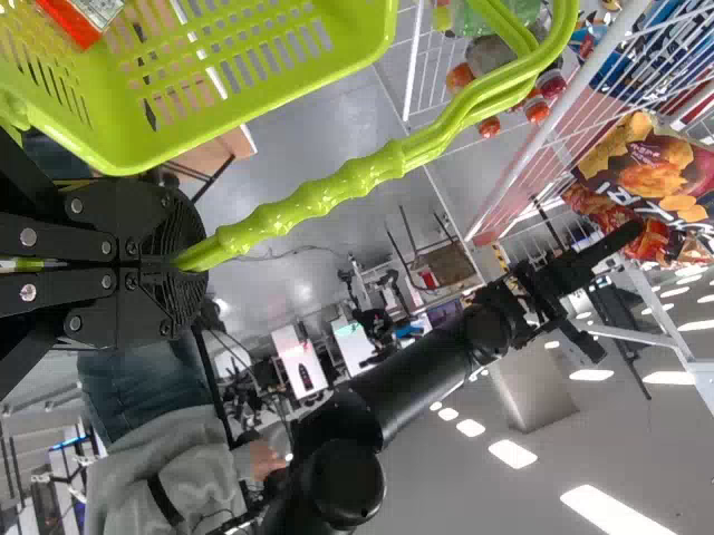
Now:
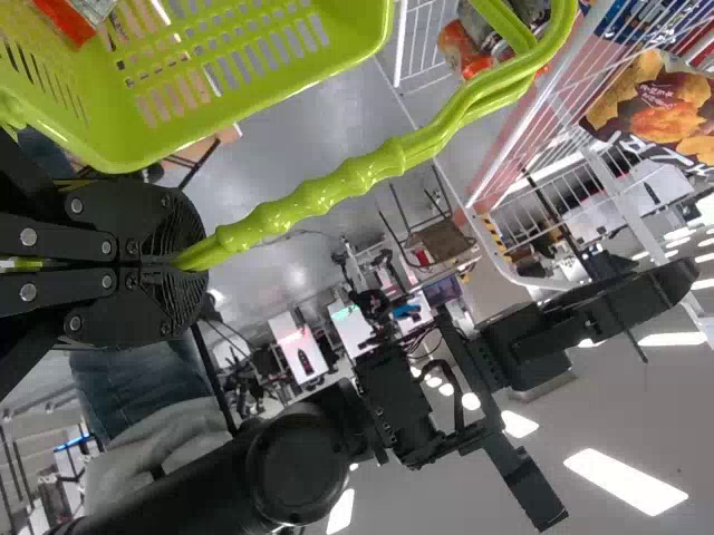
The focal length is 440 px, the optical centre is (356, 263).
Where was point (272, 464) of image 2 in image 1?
moved
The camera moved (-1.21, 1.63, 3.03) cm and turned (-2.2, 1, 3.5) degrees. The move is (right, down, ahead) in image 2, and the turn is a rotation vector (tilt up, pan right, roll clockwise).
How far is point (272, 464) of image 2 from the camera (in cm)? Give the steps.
Match in image 1: it moved, so can't triangulate
Depth ≈ 30.0 cm
